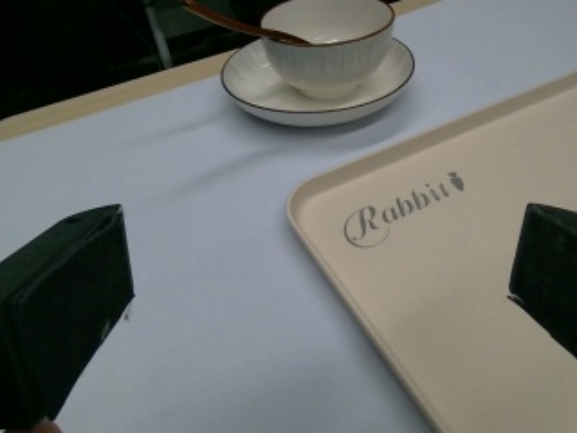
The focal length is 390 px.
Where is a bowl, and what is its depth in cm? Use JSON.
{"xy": [345, 26], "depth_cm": 37.4}
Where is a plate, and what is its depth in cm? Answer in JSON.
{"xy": [265, 96], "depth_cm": 38.1}
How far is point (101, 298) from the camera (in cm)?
8.0
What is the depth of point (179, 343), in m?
0.214
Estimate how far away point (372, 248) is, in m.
0.246
